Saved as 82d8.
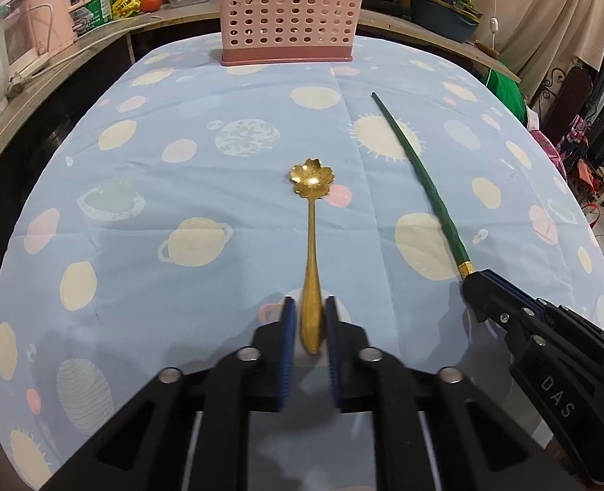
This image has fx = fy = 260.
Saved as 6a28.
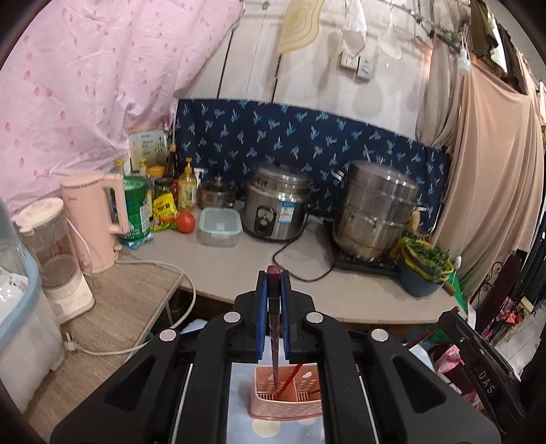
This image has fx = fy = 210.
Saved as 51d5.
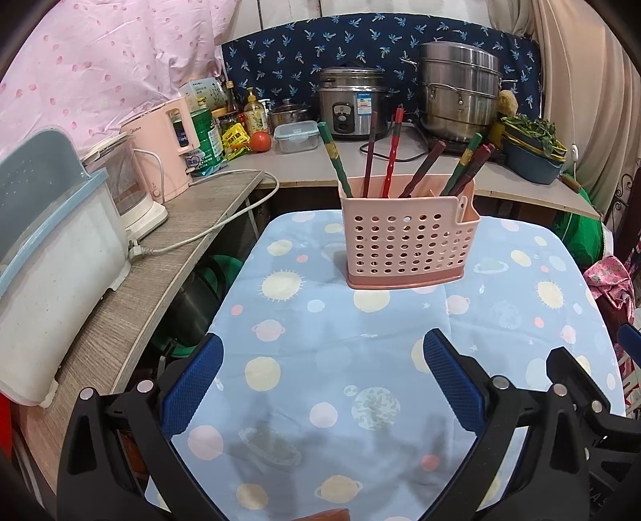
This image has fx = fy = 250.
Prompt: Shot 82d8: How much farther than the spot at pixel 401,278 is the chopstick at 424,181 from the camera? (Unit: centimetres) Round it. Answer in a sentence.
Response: With the spot at pixel 401,278 set to zero depth, the chopstick at 424,181 sits at 4cm.

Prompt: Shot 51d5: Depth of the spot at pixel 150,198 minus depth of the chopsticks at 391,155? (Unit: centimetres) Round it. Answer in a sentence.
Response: Subtracting the depth of the chopsticks at 391,155 from that of the spot at pixel 150,198 gives 18cm.

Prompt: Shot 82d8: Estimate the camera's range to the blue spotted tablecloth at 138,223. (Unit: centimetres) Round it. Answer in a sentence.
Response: The blue spotted tablecloth at 138,223 sits 15cm from the camera.

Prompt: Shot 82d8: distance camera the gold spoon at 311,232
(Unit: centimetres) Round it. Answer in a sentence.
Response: The distance from the camera to the gold spoon at 311,232 is 15cm.

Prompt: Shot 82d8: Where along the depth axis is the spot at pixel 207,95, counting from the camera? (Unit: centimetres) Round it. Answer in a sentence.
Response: The depth of the spot at pixel 207,95 is 23cm.

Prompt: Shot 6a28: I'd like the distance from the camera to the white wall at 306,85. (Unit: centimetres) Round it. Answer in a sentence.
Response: The estimated depth of the white wall at 306,85 from the camera is 88cm.

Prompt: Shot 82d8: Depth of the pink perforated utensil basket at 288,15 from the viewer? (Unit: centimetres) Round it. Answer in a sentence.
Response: The distance from the camera to the pink perforated utensil basket at 288,15 is 23cm.

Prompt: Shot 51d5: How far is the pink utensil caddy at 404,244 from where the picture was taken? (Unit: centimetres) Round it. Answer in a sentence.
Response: The depth at the pink utensil caddy at 404,244 is 29cm.

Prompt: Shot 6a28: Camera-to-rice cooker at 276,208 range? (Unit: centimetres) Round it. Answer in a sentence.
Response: From where the picture was taken, the rice cooker at 276,208 is about 72cm away.

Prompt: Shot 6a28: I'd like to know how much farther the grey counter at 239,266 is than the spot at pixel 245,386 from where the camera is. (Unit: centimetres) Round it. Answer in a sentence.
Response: Relative to the spot at pixel 245,386, the grey counter at 239,266 is further back by 31cm.

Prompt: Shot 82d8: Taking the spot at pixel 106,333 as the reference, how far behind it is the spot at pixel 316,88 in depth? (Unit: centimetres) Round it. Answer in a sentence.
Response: The depth gap between the spot at pixel 106,333 and the farther spot at pixel 316,88 is 13cm.

